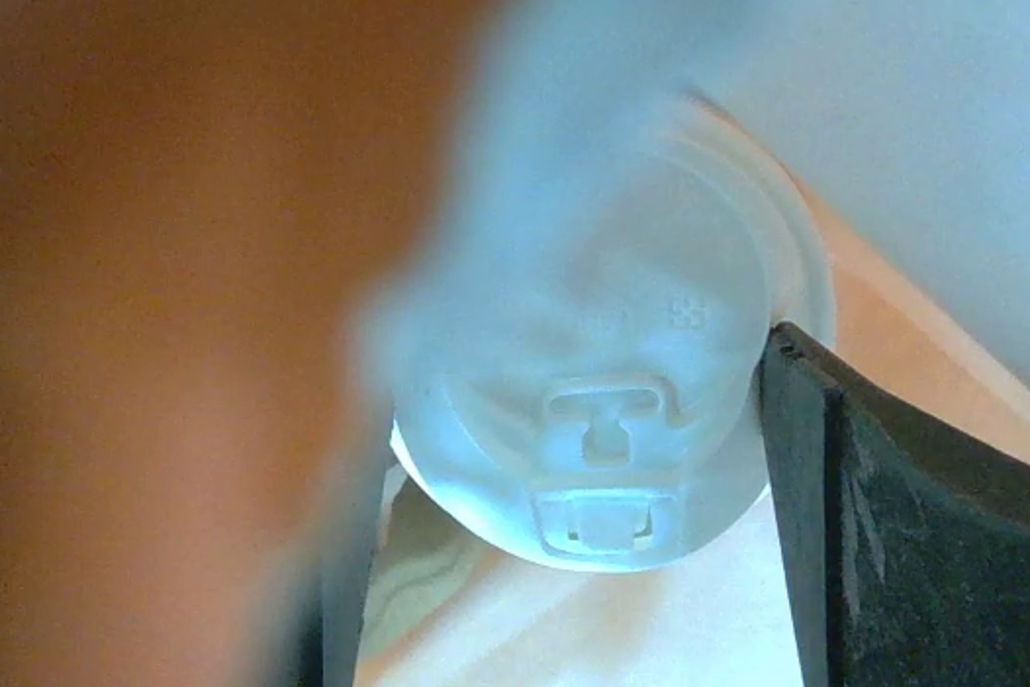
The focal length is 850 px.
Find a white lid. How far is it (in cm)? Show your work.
Position in the image: (574, 423)
Endpoints: (431, 495), (823, 251)
Apparent size = √((823 - 431)² + (495 - 251)²) = 462 px
Actual size ≈ 7.8 cm
Distance = focal length · actual size / apparent size = 850 · 7.8 / 462 = 14.4 cm
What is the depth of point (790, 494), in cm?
11.9
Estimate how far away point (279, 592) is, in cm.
8.9
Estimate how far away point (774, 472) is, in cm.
12.9
